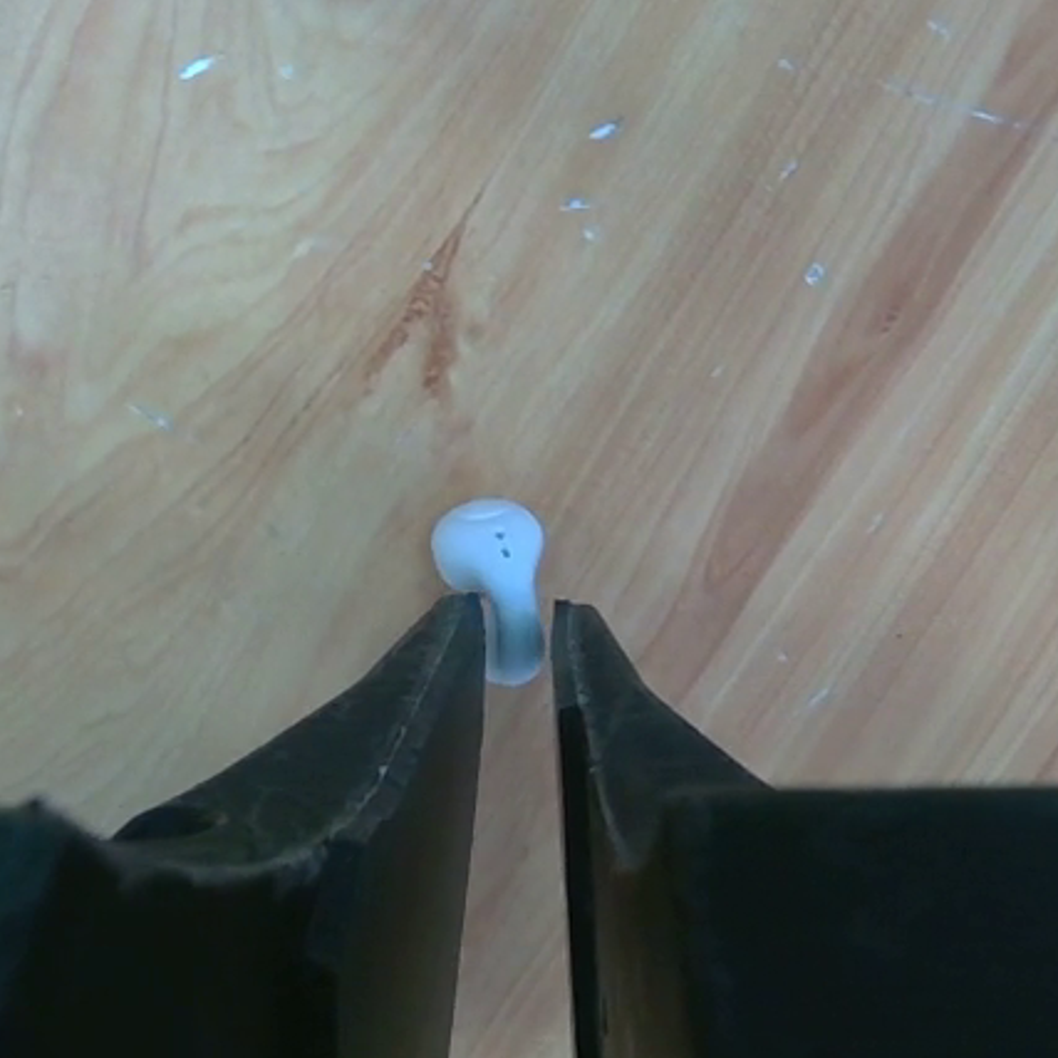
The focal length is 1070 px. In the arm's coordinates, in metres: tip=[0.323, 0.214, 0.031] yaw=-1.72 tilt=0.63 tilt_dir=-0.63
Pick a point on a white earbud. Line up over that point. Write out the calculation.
White earbud: pixel (486, 536)
Where the gripper would land: (499, 605)
Error right in the picture ≈ 0.000 m
Error up in the picture ≈ 0.010 m
Picture right, in the arm's axes = (cos(yaw), sin(yaw)) = (cos(-1.72), sin(-1.72)) = (-0.149, -0.989)
Picture up, in the arm's axes = (-sin(yaw), cos(yaw)) = (0.989, -0.149)
Move = error right × picture right + error up × picture up = 0.000 × (-0.149, -0.989) + 0.010 × (0.989, -0.149) = (0.010, -0.001) m
Target = tip + move = (0.323, 0.214) + (0.010, -0.001) = (0.333, 0.213) m
Distance to move = √(0.010² + (-0.001)²) = 0.010 m
Lined up already (within 0.02 m)? 0.010 < 0.02, so yes
